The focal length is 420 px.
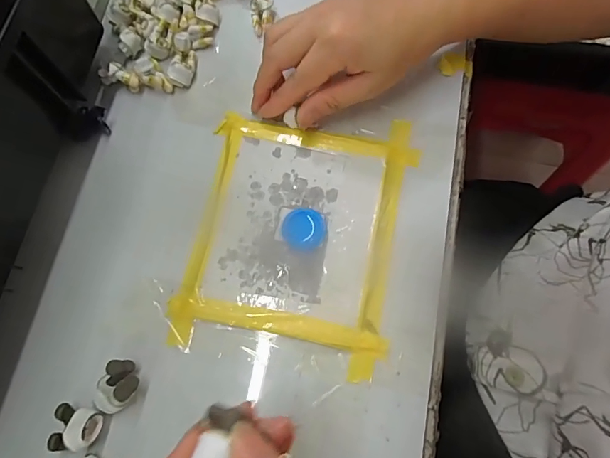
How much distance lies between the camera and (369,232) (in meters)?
0.29

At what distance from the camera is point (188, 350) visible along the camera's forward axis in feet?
0.90

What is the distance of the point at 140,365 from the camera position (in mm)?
275

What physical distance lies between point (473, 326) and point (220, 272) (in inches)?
7.74

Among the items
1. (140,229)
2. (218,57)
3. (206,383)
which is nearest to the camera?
(206,383)

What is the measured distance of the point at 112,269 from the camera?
0.30 m

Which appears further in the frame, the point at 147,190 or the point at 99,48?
the point at 99,48

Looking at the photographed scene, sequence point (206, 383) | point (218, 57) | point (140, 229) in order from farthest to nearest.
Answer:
1. point (218, 57)
2. point (140, 229)
3. point (206, 383)

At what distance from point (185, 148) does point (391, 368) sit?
0.21 meters

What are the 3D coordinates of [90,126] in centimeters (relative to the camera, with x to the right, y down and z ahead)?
(-16.4, -7.8, 32.3)

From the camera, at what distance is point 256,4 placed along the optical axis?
1.110 ft

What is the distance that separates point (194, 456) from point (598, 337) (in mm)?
200

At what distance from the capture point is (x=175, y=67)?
1.052ft

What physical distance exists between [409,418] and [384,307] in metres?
0.07

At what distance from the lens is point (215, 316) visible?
0.28 m

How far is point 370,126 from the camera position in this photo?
315mm

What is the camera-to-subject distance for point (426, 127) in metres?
0.32

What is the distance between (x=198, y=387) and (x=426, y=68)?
0.28 metres

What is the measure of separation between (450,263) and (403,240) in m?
0.04

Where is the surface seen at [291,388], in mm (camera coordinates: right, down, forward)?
(-8, 100, 265)

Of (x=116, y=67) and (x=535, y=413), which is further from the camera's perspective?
(x=116, y=67)

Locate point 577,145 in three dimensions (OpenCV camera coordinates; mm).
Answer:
(432, -132, 670)
